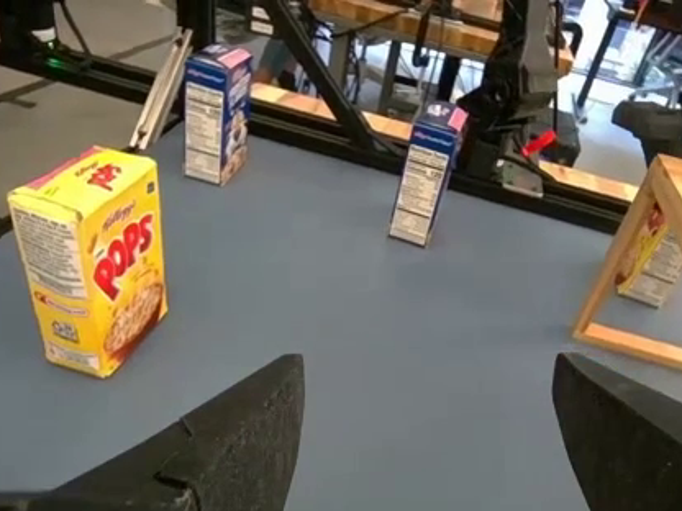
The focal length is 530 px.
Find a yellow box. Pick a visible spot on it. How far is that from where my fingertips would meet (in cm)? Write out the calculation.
Where the fingertips would meet: at (442, 378), depth ≈ 10.9 cm
Yellow box: at (87, 212), depth ≈ 26.6 cm
Forward = object depth - fingertip depth = 26.6 - 10.9 = 15.7 cm
Right of the fingertips ≈ -16.3 cm
Down from the fingertips ≈ -5.6 cm
Distance = √(forward² + right² + down²) = √(15.7² + (-16.3)² + (-5.6)²) = 23.3 cm
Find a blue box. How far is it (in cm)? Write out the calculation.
Position in the image: (218, 66)
Opposite edges: (217, 45), (217, 184)
Size in the image = 184 - 45 = 139 px
Real size ≈ 12.8 cm
Depth = focal length × real size / size in the image = 530 × 12.8 / 139 = 48.8 cm
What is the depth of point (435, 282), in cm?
48.4
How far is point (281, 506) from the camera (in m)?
0.090
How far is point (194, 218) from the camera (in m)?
0.487
